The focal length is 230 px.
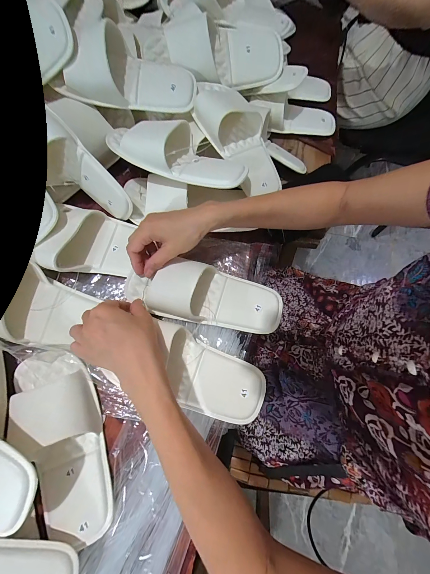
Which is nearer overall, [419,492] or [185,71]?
[419,492]

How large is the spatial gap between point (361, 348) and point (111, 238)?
40.4 centimetres

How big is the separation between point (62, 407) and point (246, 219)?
34.4cm

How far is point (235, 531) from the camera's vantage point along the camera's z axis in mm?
192

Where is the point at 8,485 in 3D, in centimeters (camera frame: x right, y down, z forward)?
(-20.7, 19.9, 22.9)

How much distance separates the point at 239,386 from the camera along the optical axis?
30.0 cm

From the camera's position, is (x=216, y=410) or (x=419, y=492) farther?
(x=216, y=410)

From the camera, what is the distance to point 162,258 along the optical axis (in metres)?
0.32

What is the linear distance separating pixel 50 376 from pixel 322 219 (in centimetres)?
46.1

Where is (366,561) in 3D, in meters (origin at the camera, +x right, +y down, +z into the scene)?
(0.549, 0.997, 0.830)

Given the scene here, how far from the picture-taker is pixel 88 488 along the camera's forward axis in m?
0.29

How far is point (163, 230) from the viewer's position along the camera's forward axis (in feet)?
0.96

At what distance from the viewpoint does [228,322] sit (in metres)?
0.34

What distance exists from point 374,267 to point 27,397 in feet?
4.78

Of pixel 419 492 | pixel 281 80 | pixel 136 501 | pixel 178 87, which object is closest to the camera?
pixel 419 492

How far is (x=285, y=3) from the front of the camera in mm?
693

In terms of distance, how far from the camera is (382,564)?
0.83 metres

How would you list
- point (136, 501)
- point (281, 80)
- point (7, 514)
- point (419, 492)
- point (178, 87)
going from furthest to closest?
point (281, 80)
point (178, 87)
point (136, 501)
point (7, 514)
point (419, 492)

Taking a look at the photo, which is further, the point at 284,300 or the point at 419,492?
the point at 284,300

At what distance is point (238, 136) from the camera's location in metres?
0.40

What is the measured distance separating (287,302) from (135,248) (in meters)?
0.34

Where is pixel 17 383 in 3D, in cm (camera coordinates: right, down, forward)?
(-28.1, 13.7, 32.5)

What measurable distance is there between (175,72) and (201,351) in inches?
17.82
